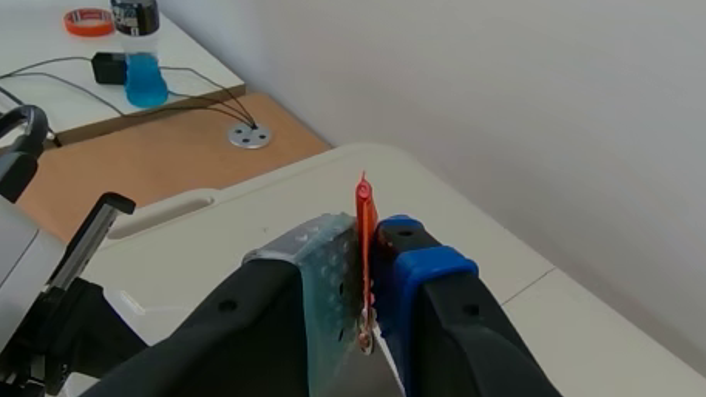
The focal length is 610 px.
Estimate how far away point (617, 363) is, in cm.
51.8
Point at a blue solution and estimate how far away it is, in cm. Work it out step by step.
Pixel: (147, 90)
Opposite edges: (146, 53), (146, 107)
Size in pixels = 107 - 53 = 54 px
Real size ≈ 9.5 cm
Depth = focal length · real size / size in pixels = 610 · 9.5 / 54 = 107.3 cm
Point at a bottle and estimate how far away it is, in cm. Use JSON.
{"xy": [133, 5], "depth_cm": 93.0}
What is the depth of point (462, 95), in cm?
79.3
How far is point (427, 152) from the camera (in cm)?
88.7
